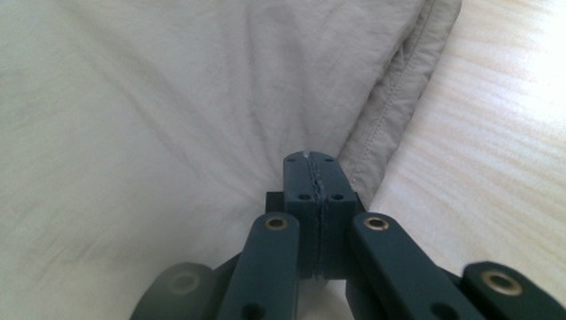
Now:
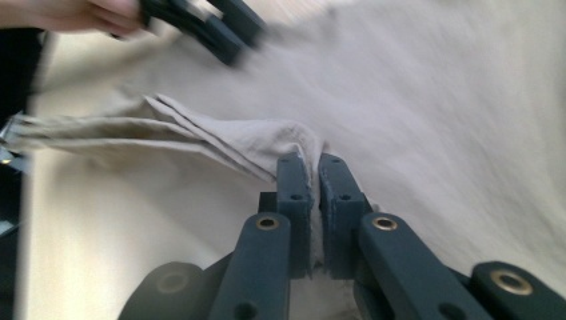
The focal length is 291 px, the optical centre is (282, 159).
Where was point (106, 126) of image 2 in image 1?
out of view
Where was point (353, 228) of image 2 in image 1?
on the gripper
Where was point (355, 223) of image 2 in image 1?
on the gripper
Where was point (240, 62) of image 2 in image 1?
out of view
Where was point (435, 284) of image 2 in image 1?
on the gripper
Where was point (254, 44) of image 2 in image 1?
out of view
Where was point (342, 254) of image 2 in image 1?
on the gripper
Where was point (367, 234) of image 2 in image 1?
on the gripper
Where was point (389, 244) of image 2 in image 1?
on the gripper
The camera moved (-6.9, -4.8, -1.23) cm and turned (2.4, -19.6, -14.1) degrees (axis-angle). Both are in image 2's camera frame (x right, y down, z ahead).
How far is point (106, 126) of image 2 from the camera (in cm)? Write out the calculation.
In image 1: out of view, so can't triangulate
Estimated depth: about 19.4 cm
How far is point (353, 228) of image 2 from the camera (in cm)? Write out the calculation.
In image 1: it moves with the camera, so can't triangulate
Estimated depth: about 7.9 cm
